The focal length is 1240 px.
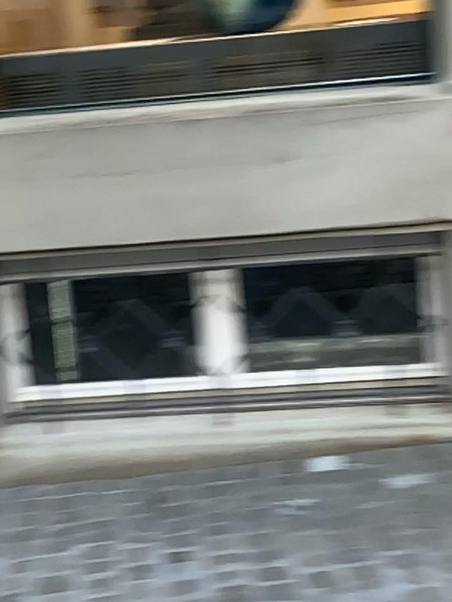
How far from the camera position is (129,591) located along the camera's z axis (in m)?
3.11

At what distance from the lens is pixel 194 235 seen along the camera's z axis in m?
3.80

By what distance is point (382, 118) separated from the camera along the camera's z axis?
368 cm

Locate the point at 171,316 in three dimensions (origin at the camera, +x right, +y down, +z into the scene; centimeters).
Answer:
(-18, 5, 411)

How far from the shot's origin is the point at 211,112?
147 inches

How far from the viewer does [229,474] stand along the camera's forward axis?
12.5 ft

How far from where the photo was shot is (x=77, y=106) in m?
3.95

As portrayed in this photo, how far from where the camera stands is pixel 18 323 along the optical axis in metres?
4.05

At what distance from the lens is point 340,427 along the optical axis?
12.9 ft

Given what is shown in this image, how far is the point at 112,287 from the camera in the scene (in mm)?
4089
